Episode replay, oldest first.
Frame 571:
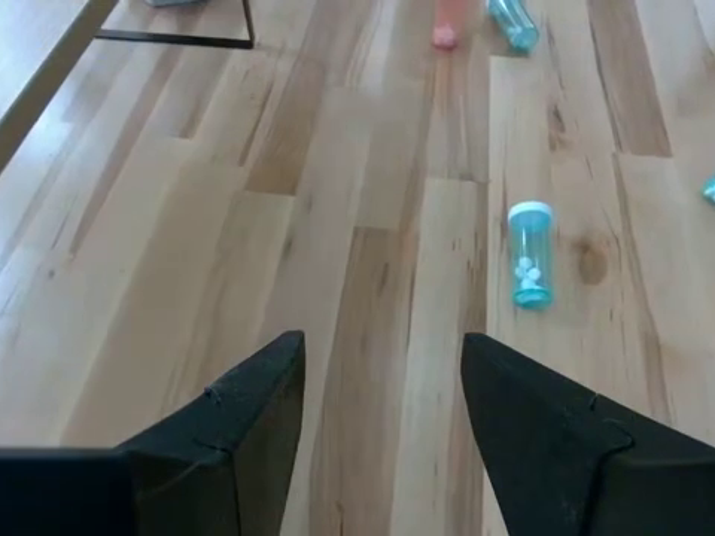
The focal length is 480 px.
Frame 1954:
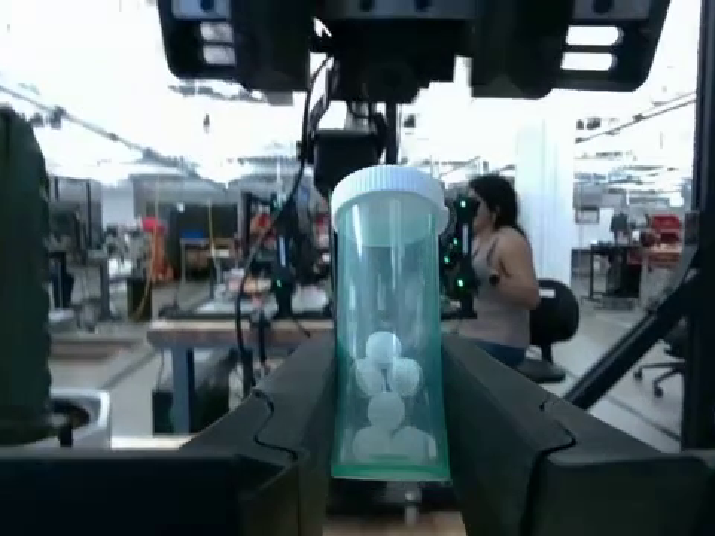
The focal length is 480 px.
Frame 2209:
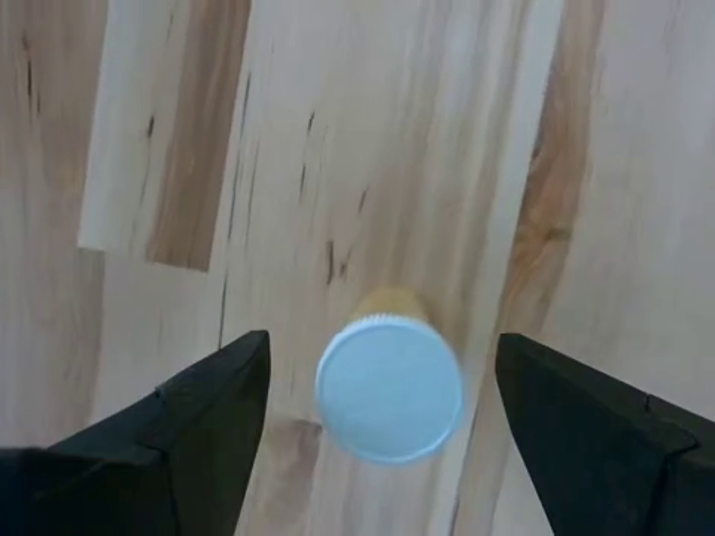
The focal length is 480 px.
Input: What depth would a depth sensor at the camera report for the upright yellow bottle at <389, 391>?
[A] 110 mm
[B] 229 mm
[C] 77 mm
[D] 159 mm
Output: C
